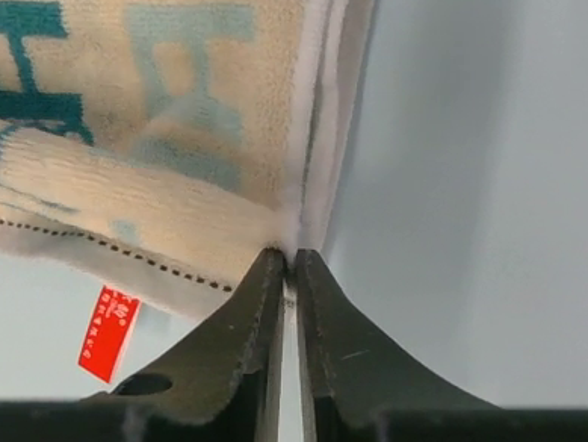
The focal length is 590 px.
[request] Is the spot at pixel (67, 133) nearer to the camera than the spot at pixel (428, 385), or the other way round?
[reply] It looks like the spot at pixel (428, 385) is nearer.
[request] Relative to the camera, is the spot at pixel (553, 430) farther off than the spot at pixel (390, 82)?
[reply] nope
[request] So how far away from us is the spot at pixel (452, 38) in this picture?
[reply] That's 17.3 centimetres.
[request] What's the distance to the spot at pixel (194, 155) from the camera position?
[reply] That's 17.9 centimetres.
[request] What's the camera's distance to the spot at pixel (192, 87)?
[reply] Approximately 17.7 centimetres.
